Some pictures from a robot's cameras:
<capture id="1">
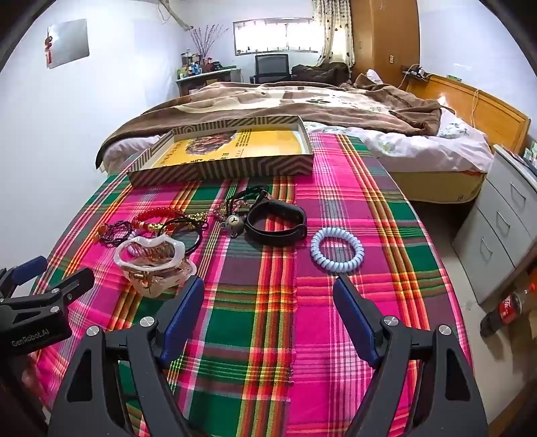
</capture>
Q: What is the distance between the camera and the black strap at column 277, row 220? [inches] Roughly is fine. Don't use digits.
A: Nine inches.
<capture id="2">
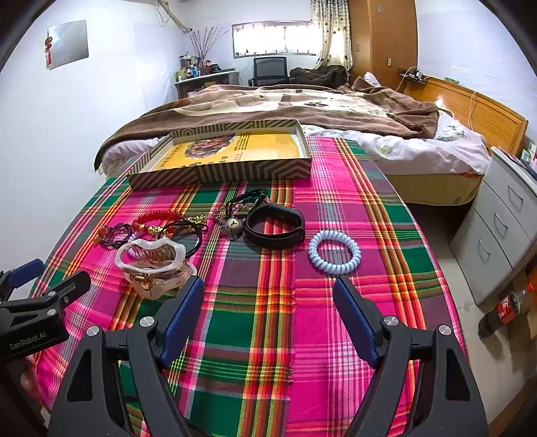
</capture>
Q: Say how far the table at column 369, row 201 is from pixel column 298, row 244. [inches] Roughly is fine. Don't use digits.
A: Five inches.
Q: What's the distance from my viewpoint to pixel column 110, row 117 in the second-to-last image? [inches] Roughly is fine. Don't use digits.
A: Forty-five inches.
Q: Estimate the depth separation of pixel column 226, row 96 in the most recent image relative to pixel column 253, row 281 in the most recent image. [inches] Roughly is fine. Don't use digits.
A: Thirty-six inches.
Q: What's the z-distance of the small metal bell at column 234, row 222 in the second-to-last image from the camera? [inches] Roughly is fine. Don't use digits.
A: Nine inches.
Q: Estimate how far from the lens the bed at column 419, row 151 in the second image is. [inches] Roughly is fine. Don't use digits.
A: Twenty-two inches.
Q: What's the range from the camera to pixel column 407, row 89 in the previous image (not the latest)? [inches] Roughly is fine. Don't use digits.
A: Fifty-two inches.
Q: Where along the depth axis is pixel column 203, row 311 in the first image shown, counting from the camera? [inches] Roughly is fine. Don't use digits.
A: Six inches.
